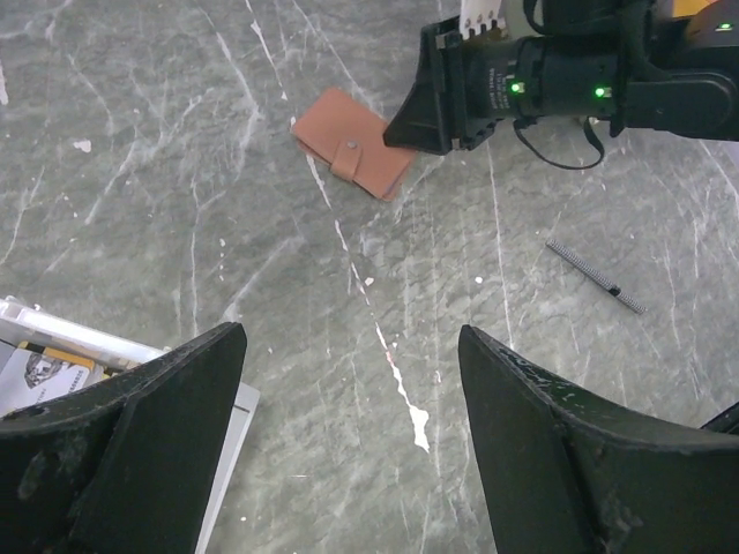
The estimated depth of the card holder at pixel (352, 158) from the camera is 41.7 centimetres.
The estimated depth of the thin dark rod at pixel (595, 277) from the camera is 47.8 centimetres.
The estimated depth of the white tray at pixel (69, 335) from the camera is 25.0 centimetres.
The estimated depth of point (172, 362) from the camera is 10.4 centimetres.
The estimated depth of point (244, 431) from the camera is 30.5 centimetres.
The estimated depth of point (300, 44) from the camera is 46.3 centimetres.
The camera depth at point (109, 146) is 36.9 centimetres.
Looking through the camera, point (622, 286) is about 49.3 centimetres away.
